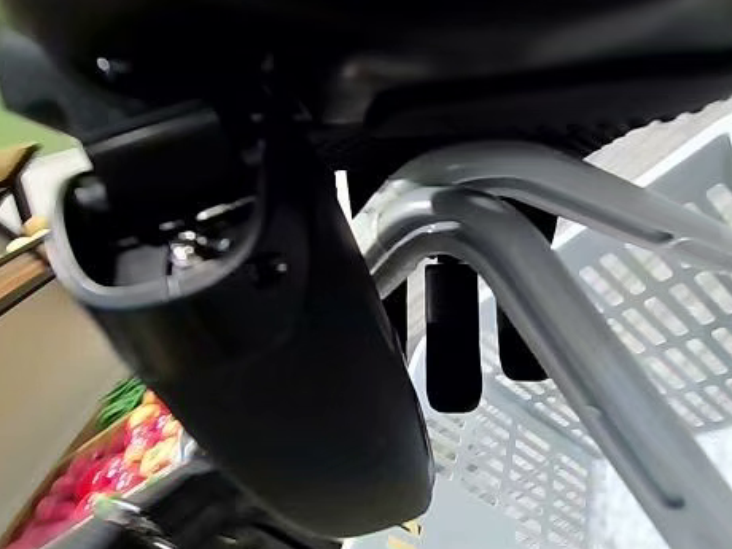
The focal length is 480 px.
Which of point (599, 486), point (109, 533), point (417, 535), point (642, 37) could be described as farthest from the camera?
point (599, 486)

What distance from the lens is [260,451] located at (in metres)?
0.060

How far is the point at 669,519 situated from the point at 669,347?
10.64 inches

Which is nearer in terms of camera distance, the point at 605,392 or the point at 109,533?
the point at 605,392

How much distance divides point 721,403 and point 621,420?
0.316 metres

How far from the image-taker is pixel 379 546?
0.288 metres

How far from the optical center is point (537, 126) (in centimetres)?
6.0

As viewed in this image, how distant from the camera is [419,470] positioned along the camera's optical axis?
74mm

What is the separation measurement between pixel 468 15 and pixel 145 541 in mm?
218

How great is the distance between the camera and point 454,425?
329 millimetres

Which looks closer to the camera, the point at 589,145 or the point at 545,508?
the point at 589,145

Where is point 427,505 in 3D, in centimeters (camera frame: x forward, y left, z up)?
(8.2, -1.1, -4.1)

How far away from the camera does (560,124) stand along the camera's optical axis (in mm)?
60

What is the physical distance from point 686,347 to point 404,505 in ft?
0.966

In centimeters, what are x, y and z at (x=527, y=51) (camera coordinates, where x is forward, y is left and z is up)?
(5.0, -1.7, 2.3)

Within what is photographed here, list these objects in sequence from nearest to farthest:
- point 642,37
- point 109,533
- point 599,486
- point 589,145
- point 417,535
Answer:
1. point 642,37
2. point 589,145
3. point 109,533
4. point 417,535
5. point 599,486

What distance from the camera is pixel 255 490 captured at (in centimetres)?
6.6

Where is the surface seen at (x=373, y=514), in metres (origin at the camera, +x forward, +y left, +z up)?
(0.074, -0.001, -0.038)

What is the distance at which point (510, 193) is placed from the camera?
0.239ft

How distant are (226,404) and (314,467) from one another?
0.017m

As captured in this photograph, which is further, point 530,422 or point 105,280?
point 530,422

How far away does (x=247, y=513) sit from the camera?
21.6cm

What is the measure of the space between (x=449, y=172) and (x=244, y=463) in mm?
49
